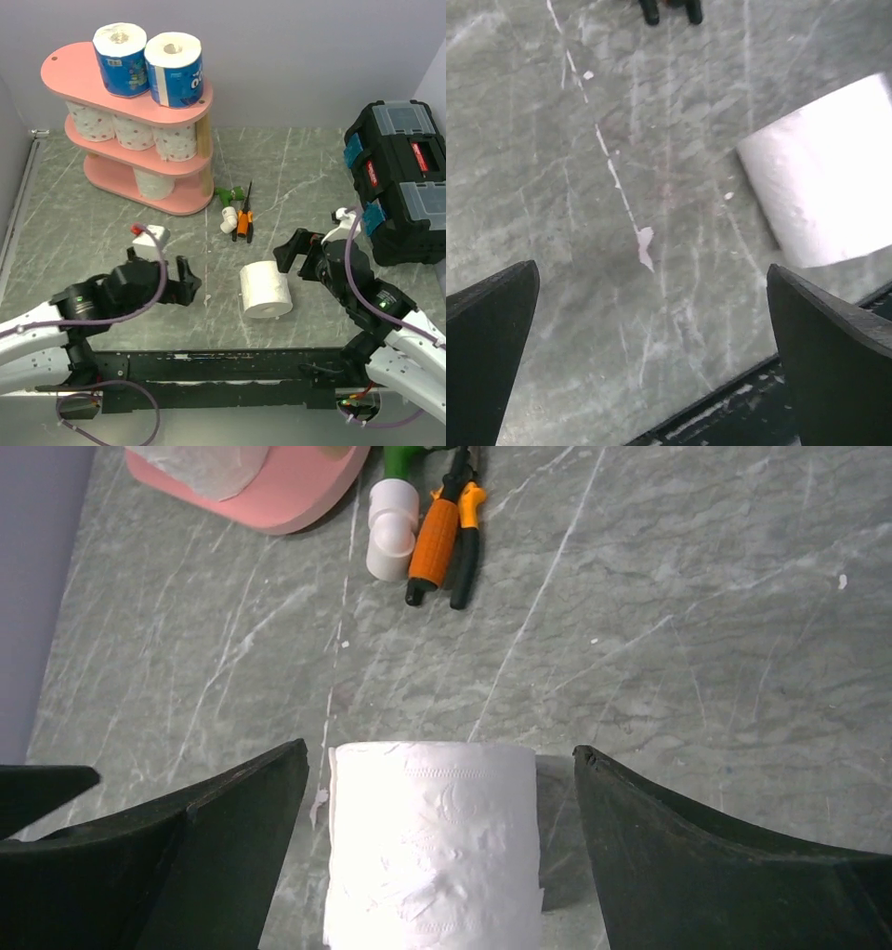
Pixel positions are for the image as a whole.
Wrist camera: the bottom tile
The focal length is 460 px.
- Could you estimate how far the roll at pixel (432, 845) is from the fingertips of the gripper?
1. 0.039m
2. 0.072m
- 2
